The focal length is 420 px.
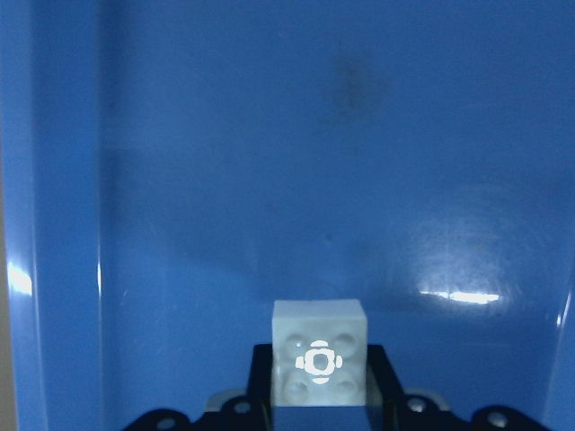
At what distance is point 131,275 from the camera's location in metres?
0.204

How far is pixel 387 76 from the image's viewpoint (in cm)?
17.9

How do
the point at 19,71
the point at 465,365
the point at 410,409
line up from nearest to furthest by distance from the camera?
1. the point at 410,409
2. the point at 19,71
3. the point at 465,365

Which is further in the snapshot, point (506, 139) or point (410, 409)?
point (506, 139)

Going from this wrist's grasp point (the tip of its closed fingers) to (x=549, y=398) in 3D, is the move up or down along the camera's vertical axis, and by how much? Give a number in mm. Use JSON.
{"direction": "down", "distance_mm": 30}

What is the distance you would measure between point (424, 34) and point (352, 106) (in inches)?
1.63

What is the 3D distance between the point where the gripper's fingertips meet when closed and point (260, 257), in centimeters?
5.9

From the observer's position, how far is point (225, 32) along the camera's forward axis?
0.180m

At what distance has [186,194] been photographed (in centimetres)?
19.4

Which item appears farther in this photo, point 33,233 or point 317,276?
point 317,276

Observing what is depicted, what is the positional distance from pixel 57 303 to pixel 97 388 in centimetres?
5.8

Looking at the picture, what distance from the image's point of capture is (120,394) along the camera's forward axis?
21.6 centimetres

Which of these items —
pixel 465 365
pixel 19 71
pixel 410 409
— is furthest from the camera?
pixel 465 365

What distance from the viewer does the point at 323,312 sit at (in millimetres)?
143

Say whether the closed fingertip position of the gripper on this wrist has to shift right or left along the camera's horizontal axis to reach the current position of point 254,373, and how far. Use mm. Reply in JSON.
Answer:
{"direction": "left", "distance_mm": 23}

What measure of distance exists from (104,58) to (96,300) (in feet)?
0.369

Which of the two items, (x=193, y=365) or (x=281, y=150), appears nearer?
(x=281, y=150)

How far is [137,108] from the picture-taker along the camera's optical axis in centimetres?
18.9

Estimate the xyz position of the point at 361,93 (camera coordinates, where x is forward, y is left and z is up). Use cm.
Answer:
(18.1, -3.1, 5.4)

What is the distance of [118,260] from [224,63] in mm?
106

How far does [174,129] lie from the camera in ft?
0.622

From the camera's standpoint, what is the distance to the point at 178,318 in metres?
0.206

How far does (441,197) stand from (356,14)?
8.7 cm

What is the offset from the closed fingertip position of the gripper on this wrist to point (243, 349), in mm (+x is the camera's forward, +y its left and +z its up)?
(46, 35, -8)

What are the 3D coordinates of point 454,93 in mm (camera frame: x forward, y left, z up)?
(178, -70, 53)

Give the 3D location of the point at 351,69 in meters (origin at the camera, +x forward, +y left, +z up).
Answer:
(0.179, -0.027, 0.064)

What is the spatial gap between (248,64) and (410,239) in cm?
10.6
